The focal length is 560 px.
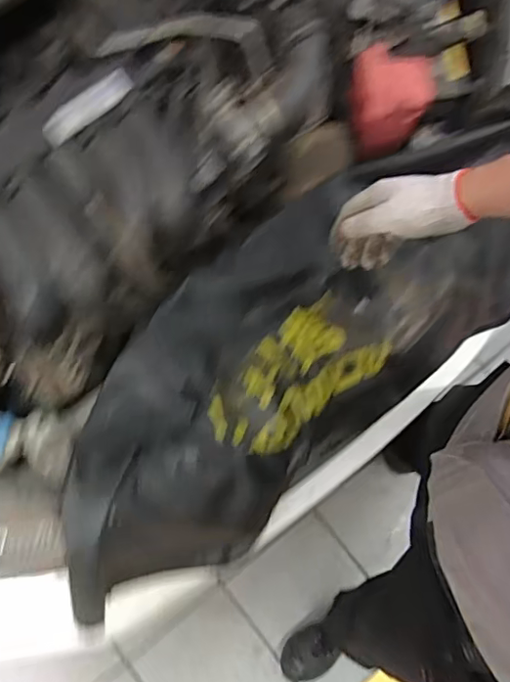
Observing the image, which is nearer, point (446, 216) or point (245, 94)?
point (446, 216)

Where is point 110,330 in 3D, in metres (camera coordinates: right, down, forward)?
(-0.229, -0.016, 0.884)

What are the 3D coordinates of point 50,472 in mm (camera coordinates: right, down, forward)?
(-262, 168, 692)

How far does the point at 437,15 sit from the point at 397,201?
0.442 m

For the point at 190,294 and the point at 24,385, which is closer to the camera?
the point at 190,294

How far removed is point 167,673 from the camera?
1.335 meters

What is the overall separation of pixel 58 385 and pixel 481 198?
0.655 meters

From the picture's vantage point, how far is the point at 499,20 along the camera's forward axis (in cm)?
85.0

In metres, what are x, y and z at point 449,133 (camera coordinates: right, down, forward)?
(0.272, -0.287, 0.825)

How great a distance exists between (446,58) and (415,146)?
0.143m

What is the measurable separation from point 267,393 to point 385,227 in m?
0.244

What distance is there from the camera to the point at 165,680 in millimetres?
1334

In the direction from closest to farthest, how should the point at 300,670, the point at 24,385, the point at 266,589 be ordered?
the point at 24,385
the point at 300,670
the point at 266,589

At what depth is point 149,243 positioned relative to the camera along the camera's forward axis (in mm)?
771

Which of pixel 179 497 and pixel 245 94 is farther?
pixel 245 94

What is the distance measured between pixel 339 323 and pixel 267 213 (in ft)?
1.010

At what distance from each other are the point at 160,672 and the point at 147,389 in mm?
1001

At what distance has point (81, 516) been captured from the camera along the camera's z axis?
0.673 m

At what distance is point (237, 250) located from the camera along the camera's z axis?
2.522 ft

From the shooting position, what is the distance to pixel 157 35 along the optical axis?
75.8 centimetres

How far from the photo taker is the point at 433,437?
111.5cm

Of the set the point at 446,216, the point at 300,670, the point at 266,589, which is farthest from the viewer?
the point at 266,589

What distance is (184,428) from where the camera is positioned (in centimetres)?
73.6
